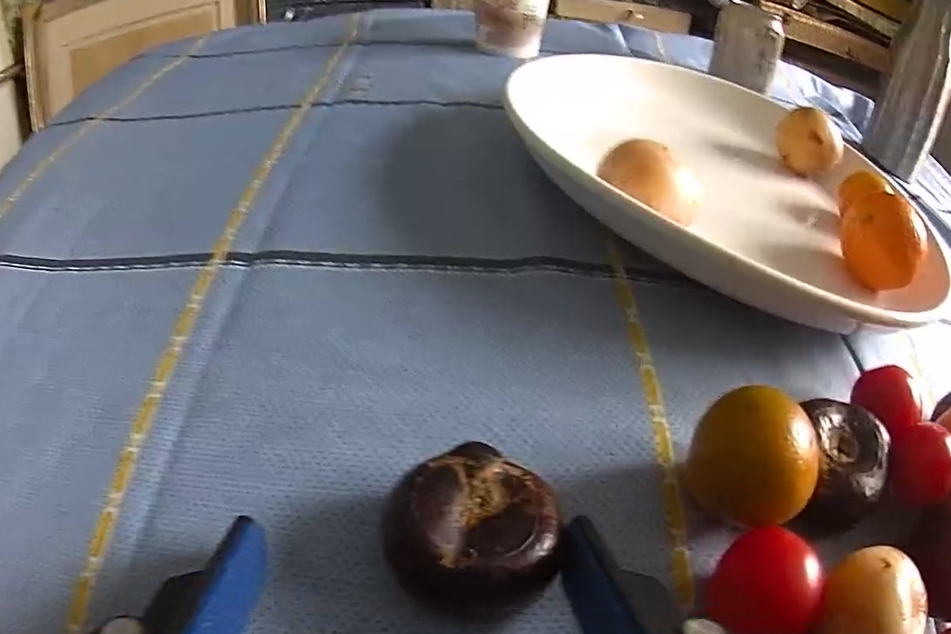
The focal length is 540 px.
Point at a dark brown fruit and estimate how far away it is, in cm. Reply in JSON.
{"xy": [473, 524], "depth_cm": 10.9}
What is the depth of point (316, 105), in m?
0.300
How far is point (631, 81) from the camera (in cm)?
28.7
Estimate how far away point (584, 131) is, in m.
0.252
